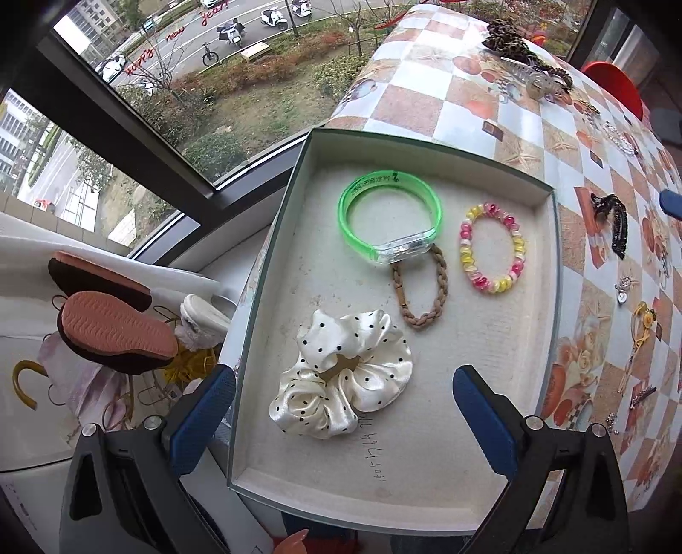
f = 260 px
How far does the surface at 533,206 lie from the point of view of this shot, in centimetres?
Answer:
Relative to the camera, the surface at 533,206 sits at a depth of 18.7 centimetres.
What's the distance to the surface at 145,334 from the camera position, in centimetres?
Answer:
The depth of the surface at 145,334 is 33.0 centimetres.
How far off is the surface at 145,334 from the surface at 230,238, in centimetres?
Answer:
The segment joining the surface at 230,238 and the surface at 145,334 has a length of 51.5 centimetres.
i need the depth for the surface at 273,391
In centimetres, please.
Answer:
Measured from the camera, the surface at 273,391 is 18.6 centimetres away.
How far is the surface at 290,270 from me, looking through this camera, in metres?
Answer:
The camera sees the surface at 290,270 at a depth of 0.199 metres.
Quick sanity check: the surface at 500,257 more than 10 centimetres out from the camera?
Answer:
Yep.
